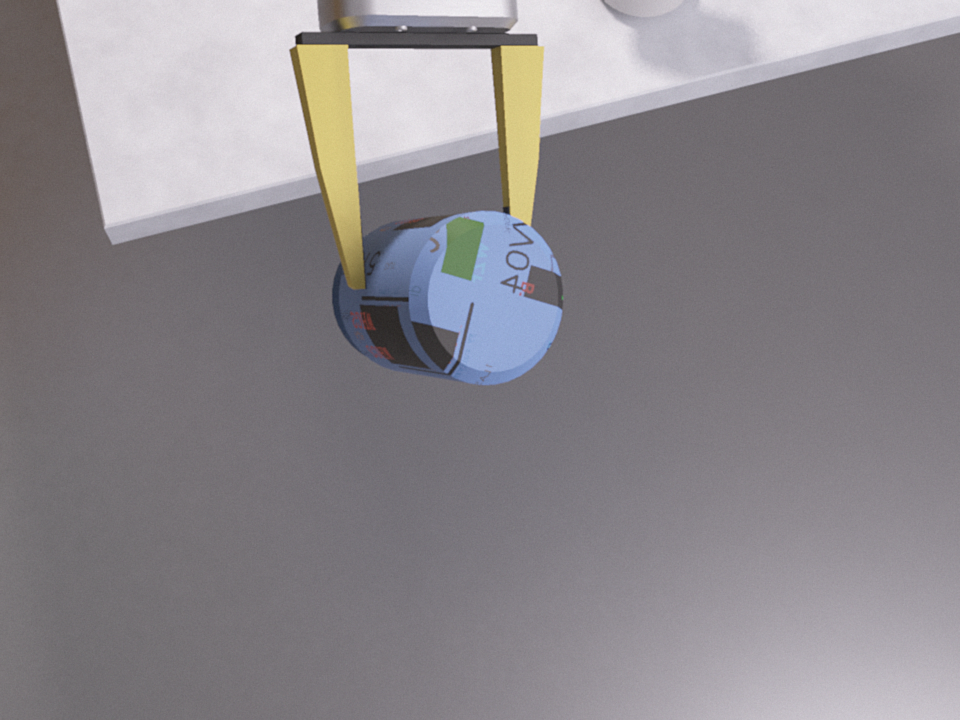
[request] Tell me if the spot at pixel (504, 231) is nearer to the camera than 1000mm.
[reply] Yes
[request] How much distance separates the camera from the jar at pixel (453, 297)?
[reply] Approx. 511mm
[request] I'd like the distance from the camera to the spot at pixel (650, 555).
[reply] Approx. 1791mm
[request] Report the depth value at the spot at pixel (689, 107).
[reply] Approx. 2114mm
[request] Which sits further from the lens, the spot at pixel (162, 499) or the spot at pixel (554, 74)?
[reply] The spot at pixel (162, 499)
